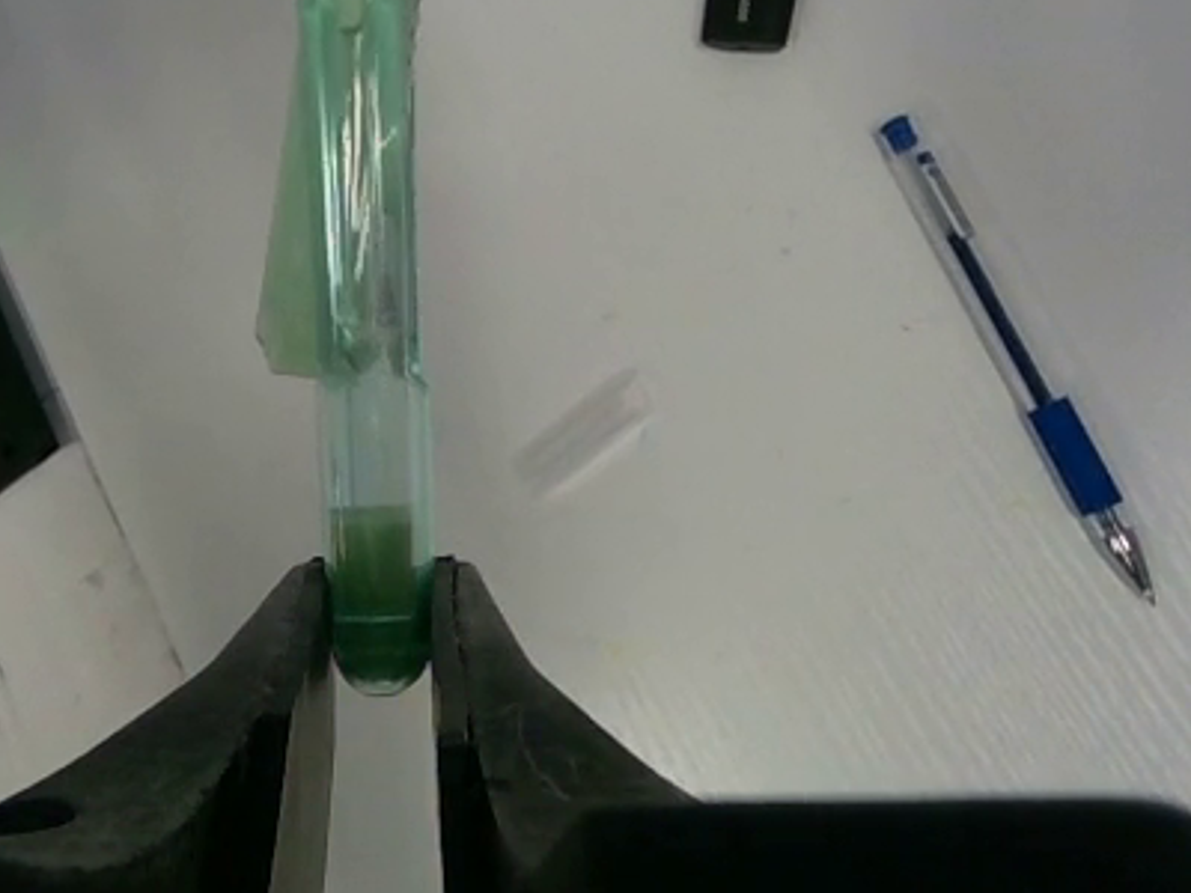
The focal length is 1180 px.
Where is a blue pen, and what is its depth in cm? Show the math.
Position in the image: (1073, 459)
Edges: (891, 120), (1150, 602)
Size in the image = sqrt((1150 - 891)^2 + (602 - 120)^2) = 547 px
Real size: about 13.7 cm
Distance from the camera = focal length * real size / size in the image = 1180 * 13.7 / 547 = 29.6 cm
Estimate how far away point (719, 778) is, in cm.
33.1
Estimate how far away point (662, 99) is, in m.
0.341
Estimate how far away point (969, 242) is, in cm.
30.5
